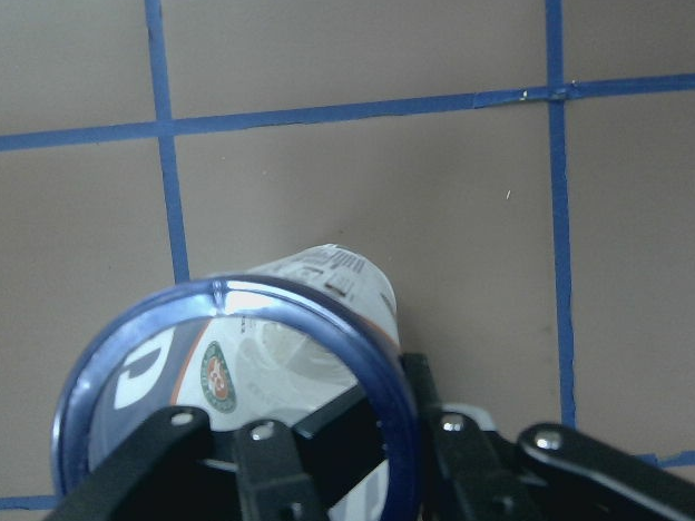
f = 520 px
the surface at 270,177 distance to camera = 0.32 m
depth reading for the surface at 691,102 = 0.31 m
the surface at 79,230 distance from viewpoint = 0.33 m
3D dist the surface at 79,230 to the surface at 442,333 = 0.24 m
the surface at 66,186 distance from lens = 0.33 m
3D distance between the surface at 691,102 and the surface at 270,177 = 0.26 m
